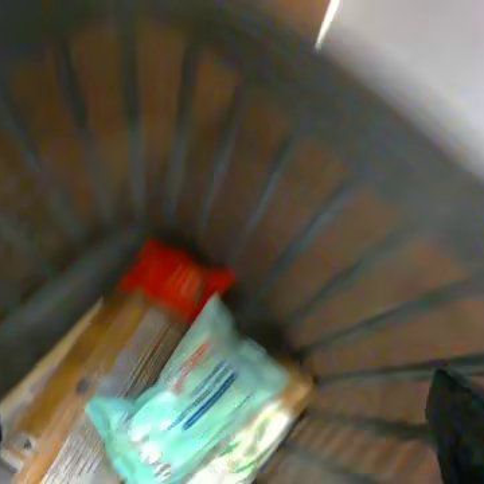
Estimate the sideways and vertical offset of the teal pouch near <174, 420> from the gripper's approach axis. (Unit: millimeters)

left: 31, down: 194

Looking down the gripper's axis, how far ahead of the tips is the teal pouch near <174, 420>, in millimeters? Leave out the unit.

167

